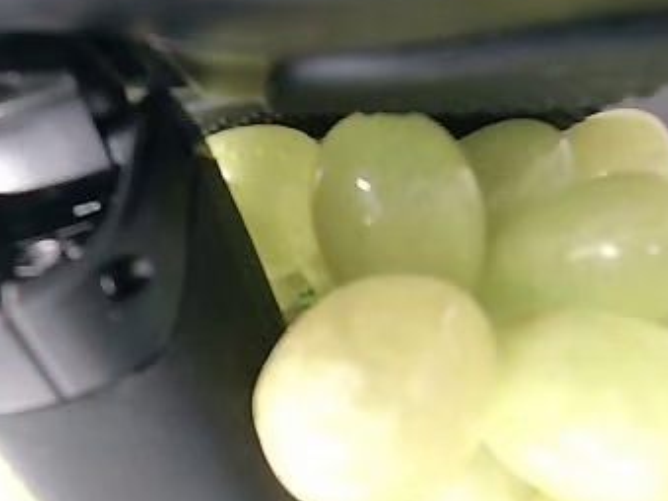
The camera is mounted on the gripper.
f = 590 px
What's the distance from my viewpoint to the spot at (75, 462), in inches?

2.7 in

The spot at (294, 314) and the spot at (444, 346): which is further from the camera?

The spot at (294, 314)

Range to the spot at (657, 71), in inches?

2.7 in

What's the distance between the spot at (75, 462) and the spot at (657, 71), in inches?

3.1 in

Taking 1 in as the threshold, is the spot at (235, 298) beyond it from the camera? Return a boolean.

True

